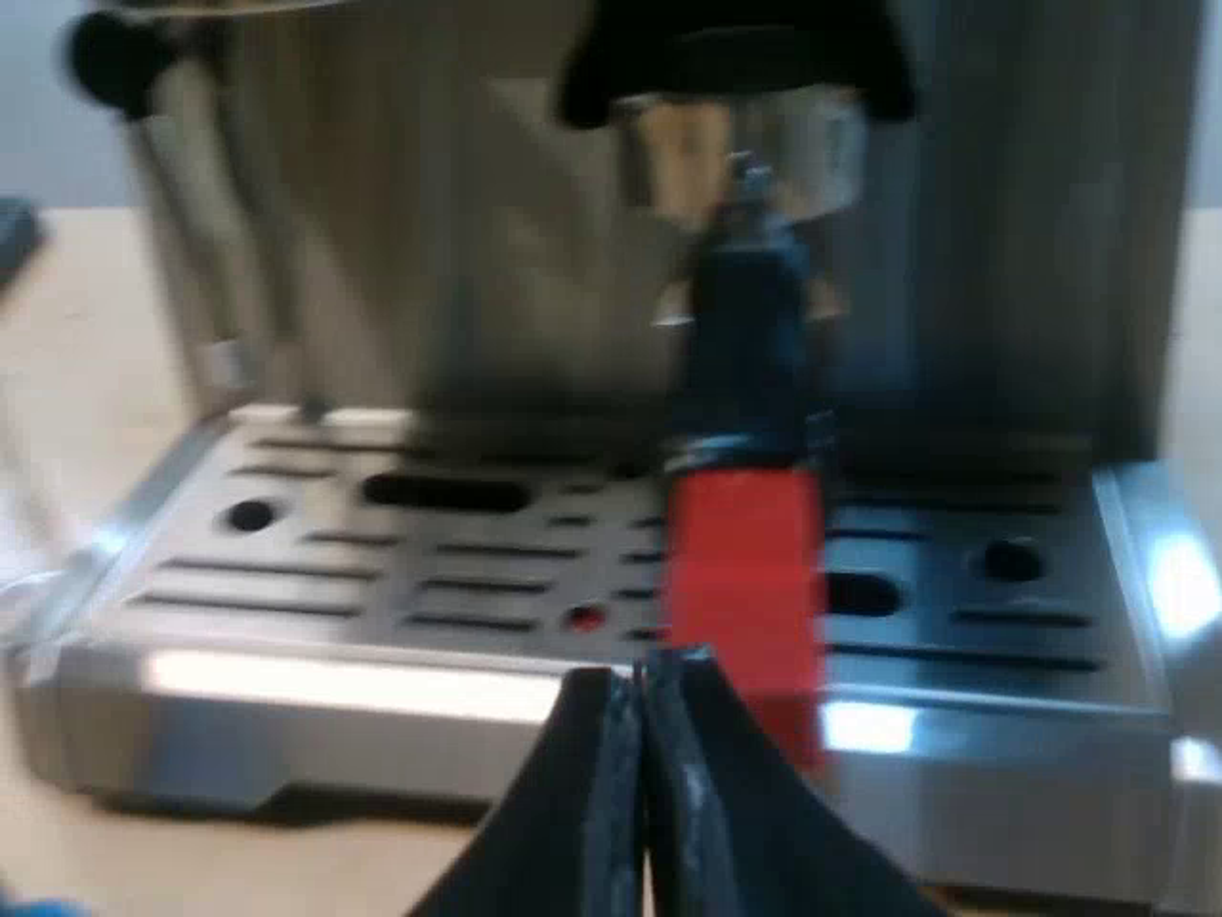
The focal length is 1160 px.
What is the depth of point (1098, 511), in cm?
33.1
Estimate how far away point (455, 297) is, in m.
0.367
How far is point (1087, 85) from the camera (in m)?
0.305
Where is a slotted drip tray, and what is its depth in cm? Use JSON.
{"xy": [354, 539], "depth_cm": 34.4}
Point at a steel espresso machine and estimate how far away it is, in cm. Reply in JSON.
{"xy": [472, 323], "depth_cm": 37.1}
